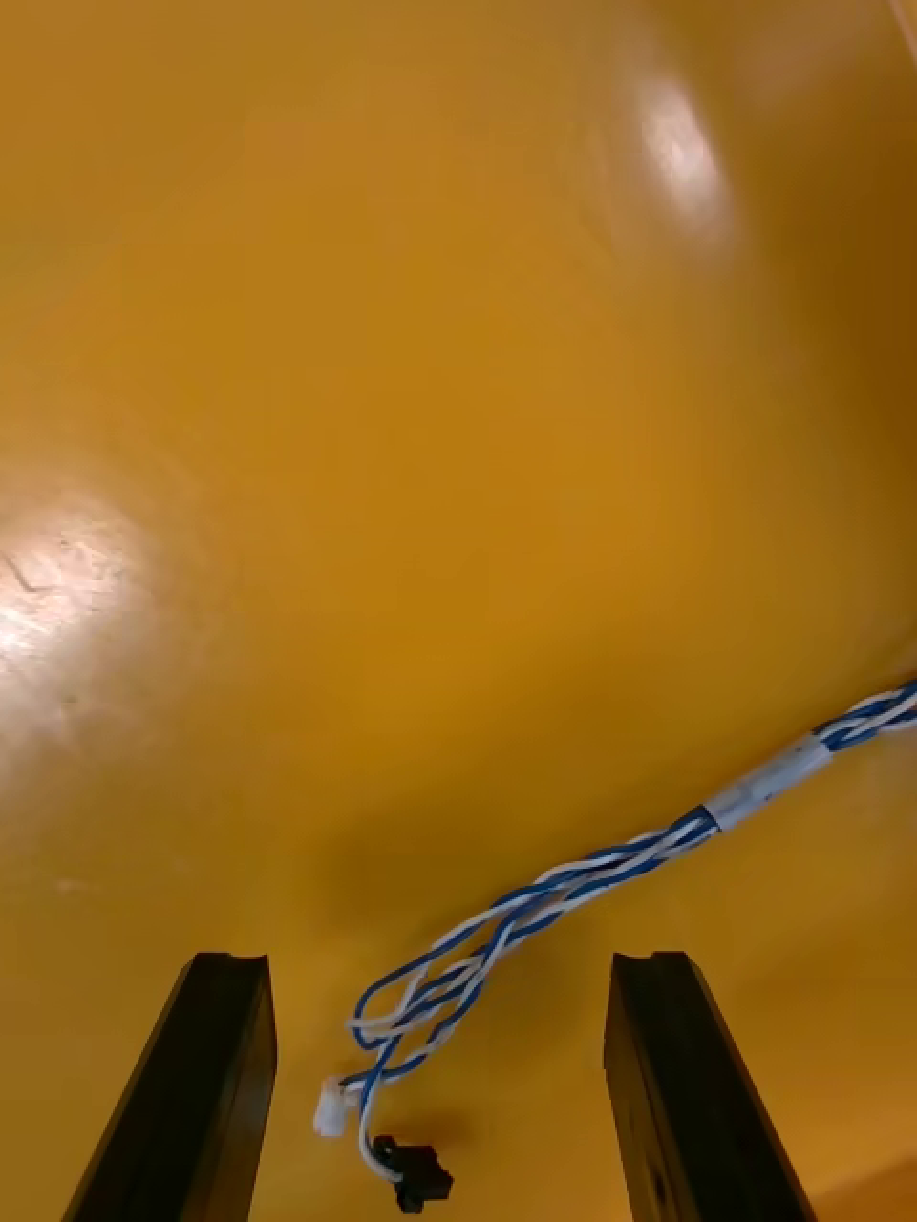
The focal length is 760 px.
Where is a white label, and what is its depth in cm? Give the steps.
Pixel: (803, 757)
Opposite edges: (713, 818), (824, 744)
Span in pixels = √((824 − 713)² + (818 − 744)²) = 133 px
Actual span ≈ 1.9 cm
Distance = focal length × actual span ÷ span in pixels = 760 × 1.9 ÷ 133 = 10.9 cm
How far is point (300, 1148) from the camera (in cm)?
13.0
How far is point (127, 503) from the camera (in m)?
0.107
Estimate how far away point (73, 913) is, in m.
0.121
